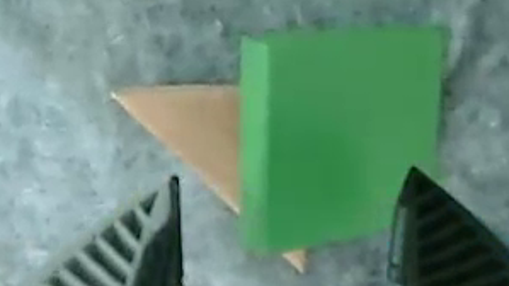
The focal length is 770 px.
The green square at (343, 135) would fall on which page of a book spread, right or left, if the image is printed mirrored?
left
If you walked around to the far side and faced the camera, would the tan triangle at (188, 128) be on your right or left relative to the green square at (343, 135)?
right
